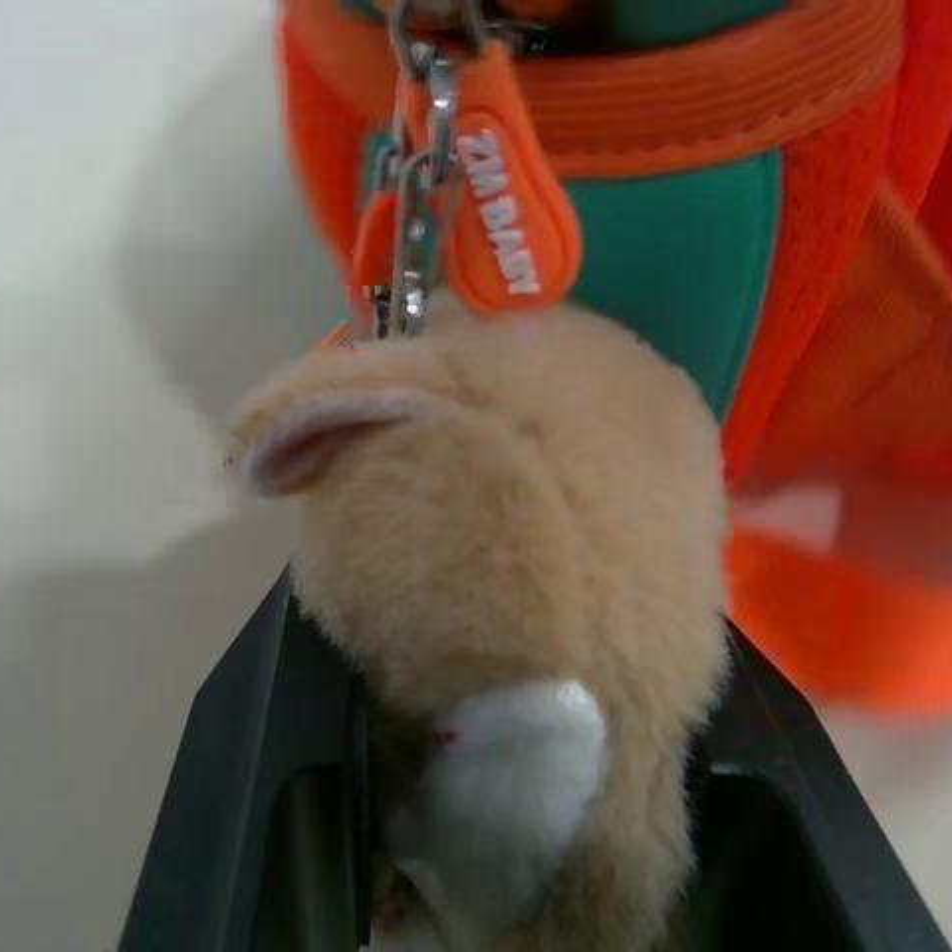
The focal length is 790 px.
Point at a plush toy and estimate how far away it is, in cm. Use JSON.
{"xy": [518, 613], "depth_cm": 5.8}
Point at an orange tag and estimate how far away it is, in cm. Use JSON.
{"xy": [504, 211], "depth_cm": 7.2}
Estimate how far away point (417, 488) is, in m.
0.062
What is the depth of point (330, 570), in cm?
6.6
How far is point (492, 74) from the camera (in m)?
0.068
